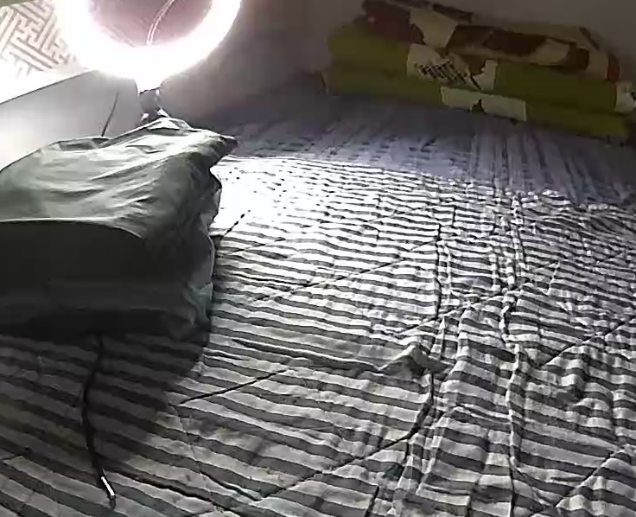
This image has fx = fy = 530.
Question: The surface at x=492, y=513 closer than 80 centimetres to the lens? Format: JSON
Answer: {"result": true}

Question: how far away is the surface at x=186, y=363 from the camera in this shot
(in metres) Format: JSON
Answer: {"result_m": 0.445}

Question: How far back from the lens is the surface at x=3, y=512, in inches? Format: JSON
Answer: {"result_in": 11.4}

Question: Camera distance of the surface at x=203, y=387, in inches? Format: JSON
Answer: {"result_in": 16.5}

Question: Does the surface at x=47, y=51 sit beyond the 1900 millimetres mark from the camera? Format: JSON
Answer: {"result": false}

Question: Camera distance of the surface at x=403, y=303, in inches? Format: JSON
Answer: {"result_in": 21.1}

